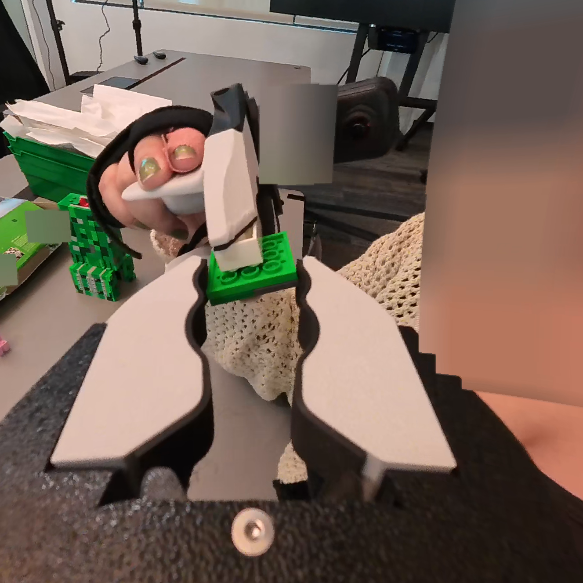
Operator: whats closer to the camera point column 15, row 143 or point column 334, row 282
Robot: Point column 334, row 282.
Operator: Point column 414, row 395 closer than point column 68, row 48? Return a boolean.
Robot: True
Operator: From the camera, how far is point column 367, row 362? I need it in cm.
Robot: 8.5 centimeters.
